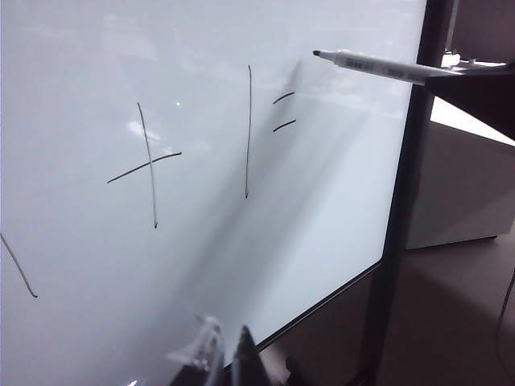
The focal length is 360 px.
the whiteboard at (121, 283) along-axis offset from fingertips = 0.17 metres
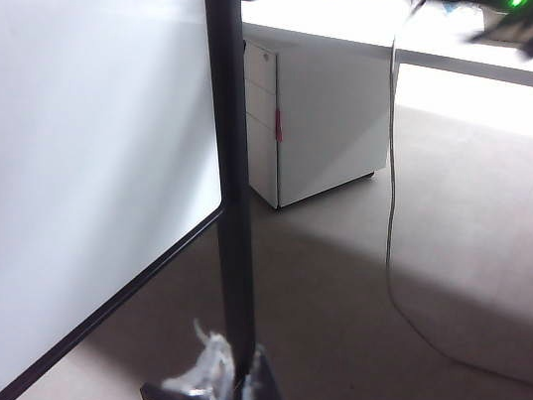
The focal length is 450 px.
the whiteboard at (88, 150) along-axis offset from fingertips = 0.24 metres
